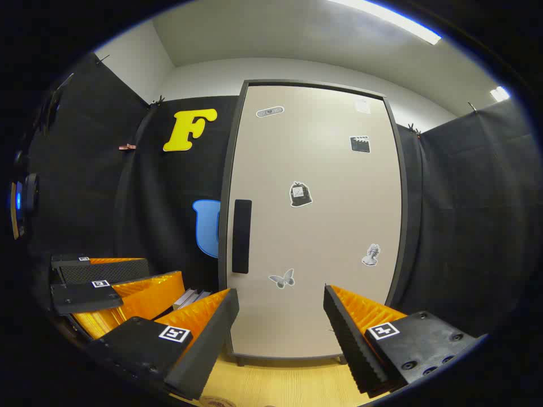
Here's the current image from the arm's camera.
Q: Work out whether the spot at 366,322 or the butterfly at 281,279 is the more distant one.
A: butterfly at 281,279
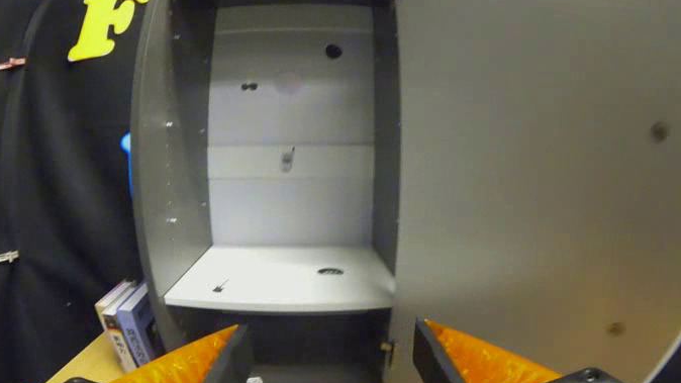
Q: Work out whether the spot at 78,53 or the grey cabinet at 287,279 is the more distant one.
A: spot at 78,53
